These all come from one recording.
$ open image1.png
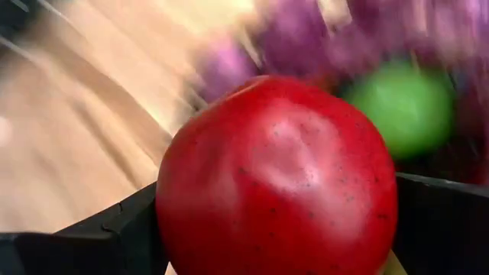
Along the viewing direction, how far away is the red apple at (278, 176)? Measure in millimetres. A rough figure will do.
63 millimeters.

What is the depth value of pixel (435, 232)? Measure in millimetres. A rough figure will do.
65 millimeters.

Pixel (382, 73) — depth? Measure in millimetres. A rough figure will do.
183 millimeters.

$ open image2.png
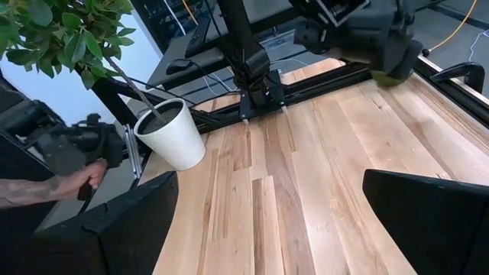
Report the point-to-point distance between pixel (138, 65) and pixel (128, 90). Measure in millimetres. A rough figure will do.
2884 millimeters.

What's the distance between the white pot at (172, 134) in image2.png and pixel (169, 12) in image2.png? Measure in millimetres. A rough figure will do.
3348 millimeters.

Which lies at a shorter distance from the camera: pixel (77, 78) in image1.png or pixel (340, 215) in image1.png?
Pixel (340, 215) in image1.png.

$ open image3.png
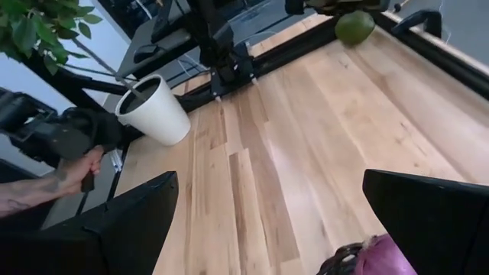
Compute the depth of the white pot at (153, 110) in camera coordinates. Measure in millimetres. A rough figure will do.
534 millimeters.

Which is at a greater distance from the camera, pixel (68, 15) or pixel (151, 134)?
Pixel (151, 134).

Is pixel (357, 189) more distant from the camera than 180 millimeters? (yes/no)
Yes.

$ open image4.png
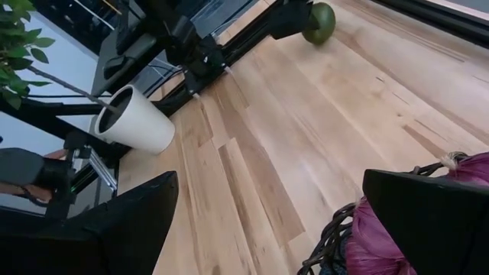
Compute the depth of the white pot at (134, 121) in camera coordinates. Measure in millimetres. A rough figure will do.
525 millimeters.

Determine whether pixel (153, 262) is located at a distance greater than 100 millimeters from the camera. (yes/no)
No.

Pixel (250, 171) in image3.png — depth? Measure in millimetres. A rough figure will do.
455 millimeters.

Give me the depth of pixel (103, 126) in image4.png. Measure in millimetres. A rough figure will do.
563 millimeters.

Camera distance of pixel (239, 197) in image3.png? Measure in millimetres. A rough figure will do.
429 millimeters.

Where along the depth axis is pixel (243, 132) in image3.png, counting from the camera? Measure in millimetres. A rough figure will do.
535 millimeters.

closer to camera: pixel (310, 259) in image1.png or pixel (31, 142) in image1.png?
Pixel (310, 259) in image1.png.

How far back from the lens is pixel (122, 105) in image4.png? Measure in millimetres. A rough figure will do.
569 millimeters.

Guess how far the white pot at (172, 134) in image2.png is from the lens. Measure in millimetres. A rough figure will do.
529 millimeters.

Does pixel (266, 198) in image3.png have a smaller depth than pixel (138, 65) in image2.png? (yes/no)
Yes.

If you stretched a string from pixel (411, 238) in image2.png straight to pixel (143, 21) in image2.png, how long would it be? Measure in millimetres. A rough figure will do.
3981 millimeters.

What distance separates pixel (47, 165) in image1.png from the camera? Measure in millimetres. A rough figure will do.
398 millimeters.

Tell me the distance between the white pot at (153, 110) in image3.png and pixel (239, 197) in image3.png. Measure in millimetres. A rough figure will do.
272 millimeters.

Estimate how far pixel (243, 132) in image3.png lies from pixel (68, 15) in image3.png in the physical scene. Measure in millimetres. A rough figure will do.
362 millimeters.

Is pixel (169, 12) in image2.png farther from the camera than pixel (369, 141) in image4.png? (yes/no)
Yes.

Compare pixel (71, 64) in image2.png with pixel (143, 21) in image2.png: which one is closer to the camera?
Pixel (71, 64) in image2.png.

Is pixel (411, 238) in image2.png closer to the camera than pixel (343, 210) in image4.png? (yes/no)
Yes.

